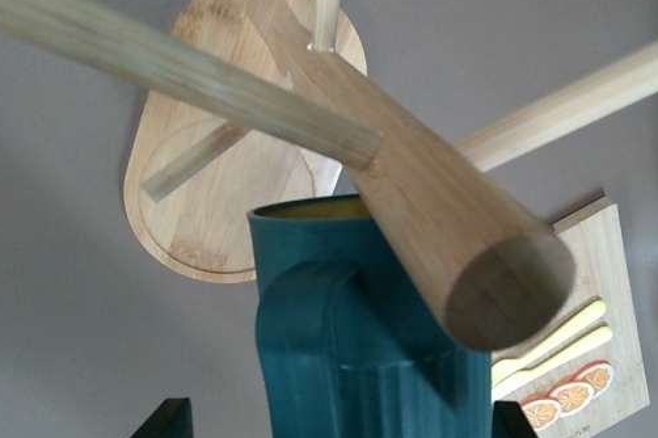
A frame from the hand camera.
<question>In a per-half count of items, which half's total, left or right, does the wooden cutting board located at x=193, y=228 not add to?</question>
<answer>right</answer>
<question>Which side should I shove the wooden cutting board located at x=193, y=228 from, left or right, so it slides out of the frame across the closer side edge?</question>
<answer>right</answer>
